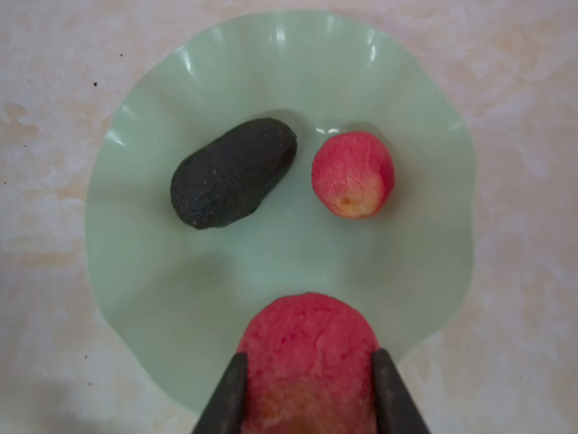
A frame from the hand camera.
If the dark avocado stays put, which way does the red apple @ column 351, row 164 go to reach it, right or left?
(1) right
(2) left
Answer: 2
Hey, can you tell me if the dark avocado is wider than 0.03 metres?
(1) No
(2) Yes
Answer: 2
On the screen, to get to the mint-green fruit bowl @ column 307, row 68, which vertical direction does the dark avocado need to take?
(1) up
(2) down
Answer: 1
